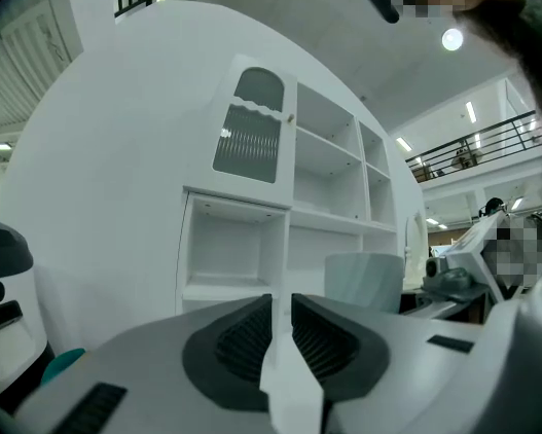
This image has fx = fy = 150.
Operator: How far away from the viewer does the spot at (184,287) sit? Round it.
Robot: 34 cm
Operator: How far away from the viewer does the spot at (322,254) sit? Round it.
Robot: 76 cm
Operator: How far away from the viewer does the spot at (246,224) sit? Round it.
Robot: 62 cm
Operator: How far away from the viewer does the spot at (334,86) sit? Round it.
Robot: 116 cm
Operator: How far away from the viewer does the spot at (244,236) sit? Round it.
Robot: 61 cm
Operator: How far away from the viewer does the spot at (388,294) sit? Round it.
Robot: 9 cm
